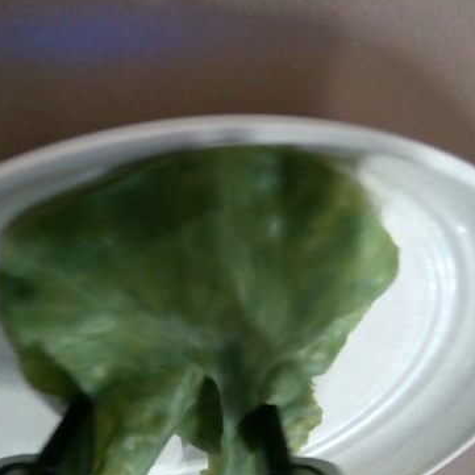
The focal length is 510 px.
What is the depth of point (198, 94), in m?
0.100
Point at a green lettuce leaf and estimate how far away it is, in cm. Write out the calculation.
Location: (186, 287)
Edge pixels: (62, 398), (378, 218)
Apparent span = √((378 - 62)² + (398 - 218)²) = 364 px
True span ≈ 9.1 cm
Depth = focal length · true span / apparent span = 510 · 9.1 / 364 = 12.8 cm
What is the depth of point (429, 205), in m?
0.128
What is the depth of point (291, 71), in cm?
10.1
